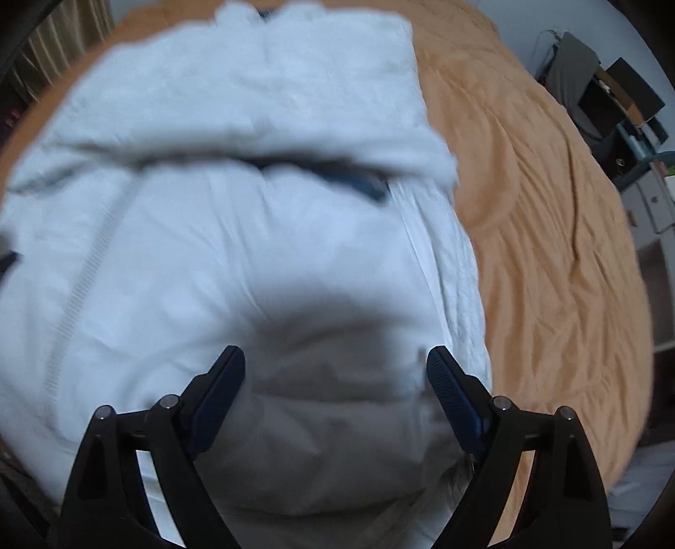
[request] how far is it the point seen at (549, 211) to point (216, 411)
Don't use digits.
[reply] Three hundred ninety-seven millimetres.
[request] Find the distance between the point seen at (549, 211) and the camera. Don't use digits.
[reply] Two hundred fifty-two millimetres.
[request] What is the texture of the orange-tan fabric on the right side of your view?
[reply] It is wrinkled, with many soft creases and folds.
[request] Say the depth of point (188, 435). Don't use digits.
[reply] Sixty-two millimetres.
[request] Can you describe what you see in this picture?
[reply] I see a puffy white padded item, partly folded over at the far end, spread on an orange-tan cloth, with my two dark gripper fingers in front and some furniture in the background.
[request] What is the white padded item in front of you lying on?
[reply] It is lying on a wrinkled orange-tan cloth that looks like a bed covering.
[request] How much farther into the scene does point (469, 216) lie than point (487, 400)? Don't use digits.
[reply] One hundred fifty-two millimetres.
